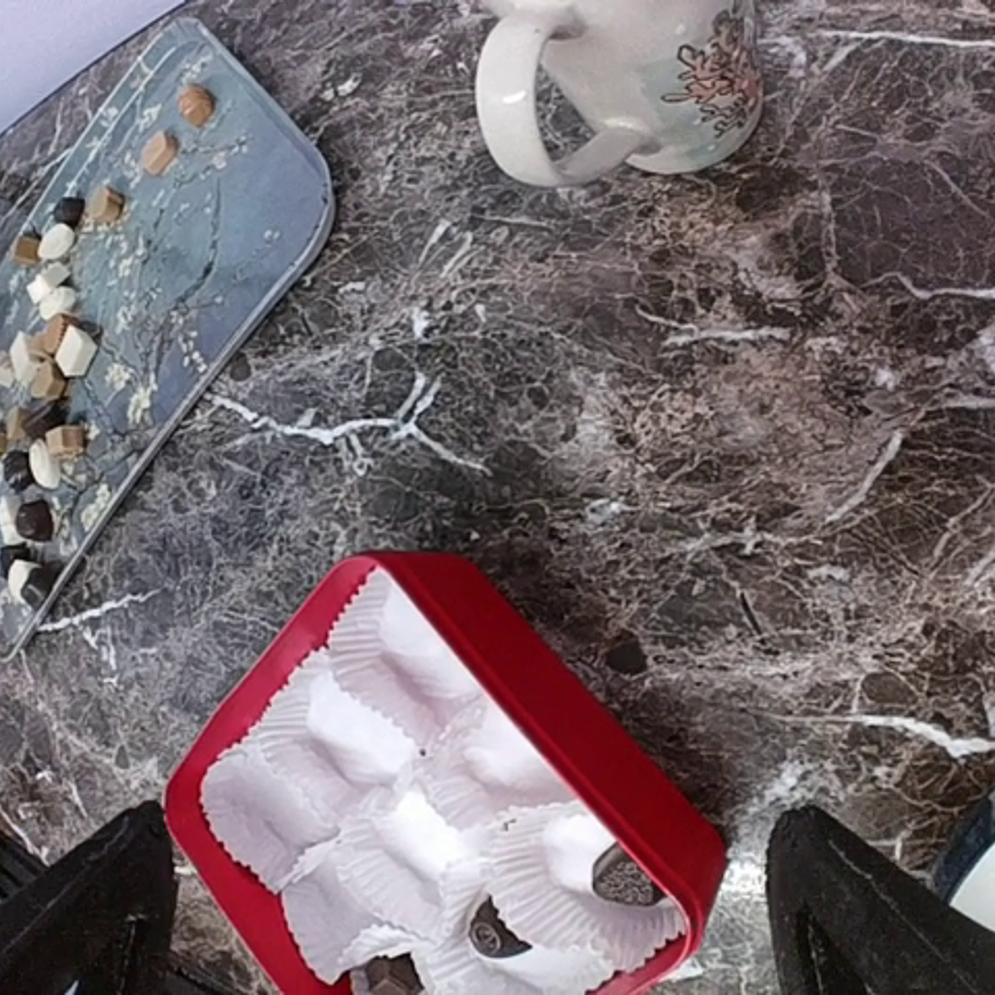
**Determine the axial distance between the fingertips and the box at (529, 685).
Options: 12.2 centimeters | 22.9 centimeters | 3.5 centimeters | 6.5 centimeters**
12.2 centimeters

**you're the gripper. is the tray at (239, 187) less than 20 centimeters from your fingertips?
Options: No | Yes**
No

**Does aligning the hand with the box at (529, 685) involve moving right?
Options: Yes | No**
Yes

